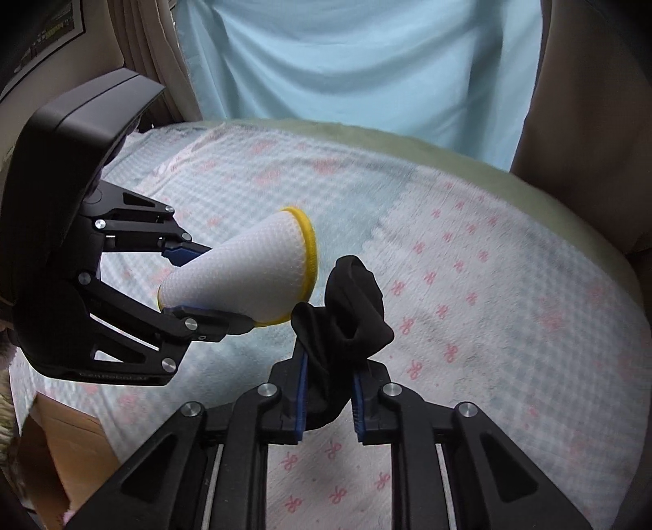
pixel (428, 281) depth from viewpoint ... 9.0 in
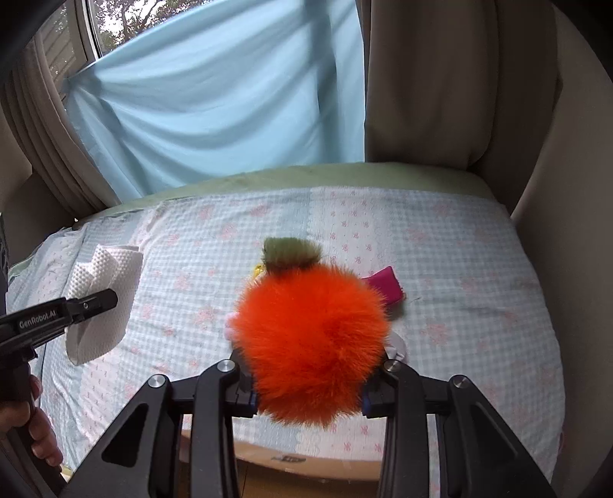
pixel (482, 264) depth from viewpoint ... 15.0 in
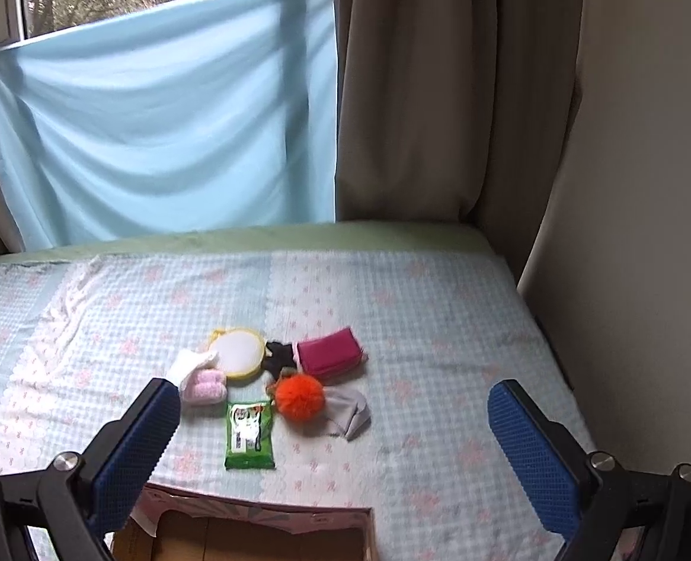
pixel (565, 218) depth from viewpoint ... 30.3 in
